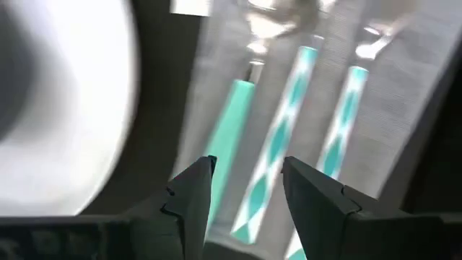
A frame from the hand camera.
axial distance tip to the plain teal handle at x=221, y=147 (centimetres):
3.8
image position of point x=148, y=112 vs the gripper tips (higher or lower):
higher
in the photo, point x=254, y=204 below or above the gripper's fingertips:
below
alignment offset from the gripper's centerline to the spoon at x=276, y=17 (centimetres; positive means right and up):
[1.5, 6.9]
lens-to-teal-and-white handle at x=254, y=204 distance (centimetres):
14.9
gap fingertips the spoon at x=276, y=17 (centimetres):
8.5
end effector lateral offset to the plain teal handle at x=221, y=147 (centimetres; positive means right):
-1.5
